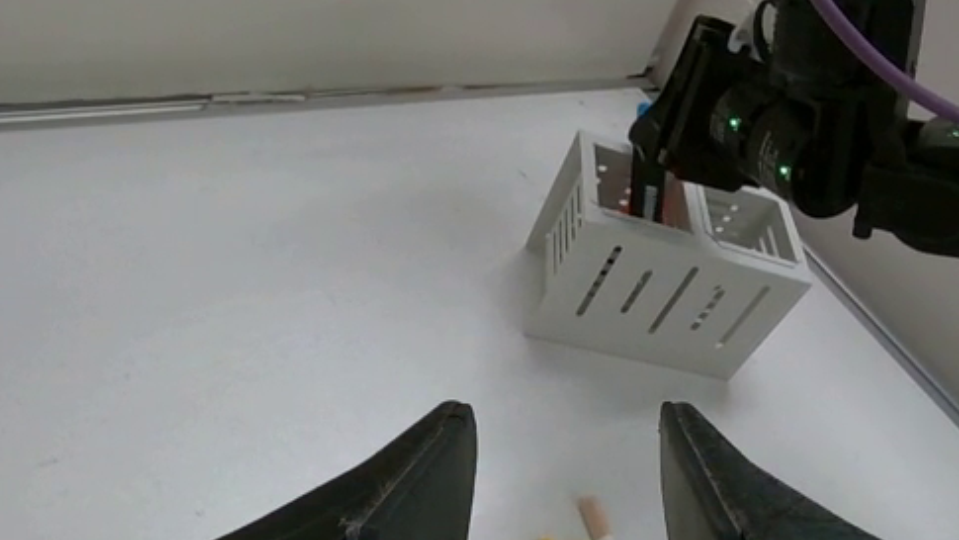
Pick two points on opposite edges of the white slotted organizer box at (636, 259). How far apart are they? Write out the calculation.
True size ≈ 21.5 cm
Edge pixels: (537, 225), (785, 312)
Size in pixels = √((785 − 537)² + (312 − 225)²) = 263 px
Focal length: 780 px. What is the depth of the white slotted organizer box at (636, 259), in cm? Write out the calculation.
Distance from the camera = focal length × true size / size in pixels = 780 × 21.5 / 263 = 63.8 cm
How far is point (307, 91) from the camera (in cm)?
71.9
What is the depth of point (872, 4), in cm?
36.3
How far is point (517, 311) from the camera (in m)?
0.63
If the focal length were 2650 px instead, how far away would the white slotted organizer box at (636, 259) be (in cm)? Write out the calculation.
Distance from the camera = focal length × true size / size in pixels = 2650 × 21.5 / 263 = 216.6 cm
